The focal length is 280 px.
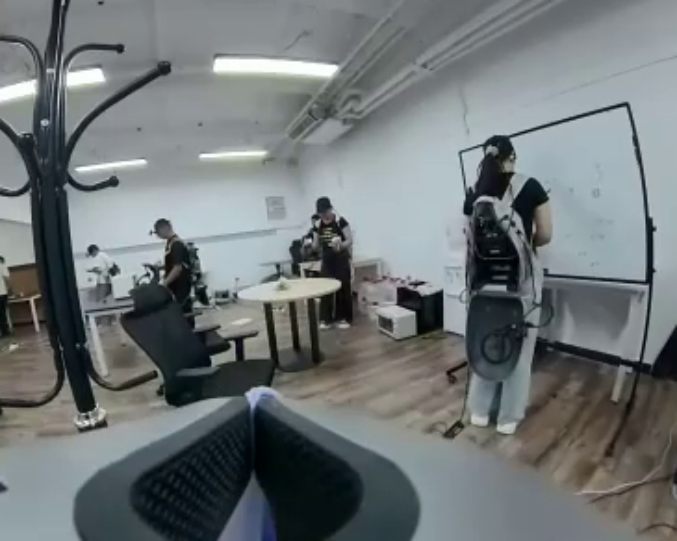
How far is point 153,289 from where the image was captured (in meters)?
1.496

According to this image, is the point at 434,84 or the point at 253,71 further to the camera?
the point at 434,84

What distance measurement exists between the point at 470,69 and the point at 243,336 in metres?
3.361

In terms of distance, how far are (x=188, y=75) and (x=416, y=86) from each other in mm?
2863

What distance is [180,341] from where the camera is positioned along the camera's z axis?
1.516 meters

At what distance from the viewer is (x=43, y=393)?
159.5 centimetres

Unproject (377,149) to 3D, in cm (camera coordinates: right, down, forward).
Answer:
(62.6, -176.7, 405.5)

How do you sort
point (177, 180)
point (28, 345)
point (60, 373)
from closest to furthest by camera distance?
point (60, 373) → point (28, 345) → point (177, 180)

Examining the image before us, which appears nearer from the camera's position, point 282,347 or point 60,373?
point 60,373

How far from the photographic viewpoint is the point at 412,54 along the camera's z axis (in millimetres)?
2912

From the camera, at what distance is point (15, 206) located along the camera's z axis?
2500mm

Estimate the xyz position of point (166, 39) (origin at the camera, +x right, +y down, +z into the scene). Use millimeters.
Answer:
(-1685, -2560, 2113)

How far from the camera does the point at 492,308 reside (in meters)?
1.384

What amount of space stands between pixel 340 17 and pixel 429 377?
371.7 cm

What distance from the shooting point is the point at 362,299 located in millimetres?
4136

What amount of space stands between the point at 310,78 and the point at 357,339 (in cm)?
346.3

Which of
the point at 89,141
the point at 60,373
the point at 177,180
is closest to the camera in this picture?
the point at 60,373

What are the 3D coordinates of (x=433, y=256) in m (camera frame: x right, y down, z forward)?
(1.152, -0.164, 3.503)

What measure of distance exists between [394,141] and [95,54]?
12.652 ft

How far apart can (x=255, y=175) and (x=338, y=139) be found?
6.241ft

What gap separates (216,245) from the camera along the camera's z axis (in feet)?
17.270

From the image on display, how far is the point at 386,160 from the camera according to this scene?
392.9 centimetres

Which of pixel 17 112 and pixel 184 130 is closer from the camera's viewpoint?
pixel 17 112
